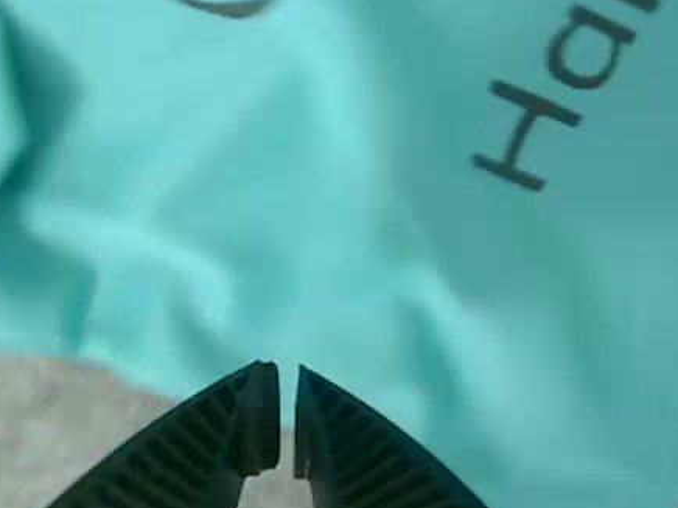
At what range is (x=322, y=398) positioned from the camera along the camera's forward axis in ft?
0.398

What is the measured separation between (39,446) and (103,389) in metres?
0.030

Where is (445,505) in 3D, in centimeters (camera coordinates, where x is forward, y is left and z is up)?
(9.4, -1.4, -3.4)

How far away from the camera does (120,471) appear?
0.097 meters

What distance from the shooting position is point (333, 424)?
0.114 metres

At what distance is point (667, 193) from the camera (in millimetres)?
139

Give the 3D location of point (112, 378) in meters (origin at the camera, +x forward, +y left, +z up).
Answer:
(0.178, 0.058, -0.032)

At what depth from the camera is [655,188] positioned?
138 mm

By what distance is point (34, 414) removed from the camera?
186 millimetres

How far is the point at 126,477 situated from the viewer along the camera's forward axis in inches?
3.78

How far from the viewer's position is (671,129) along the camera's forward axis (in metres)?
0.135

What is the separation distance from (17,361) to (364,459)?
11.2 centimetres

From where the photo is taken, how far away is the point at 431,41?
0.125 meters

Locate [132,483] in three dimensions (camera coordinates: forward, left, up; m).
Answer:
(0.095, 0.028, -0.032)
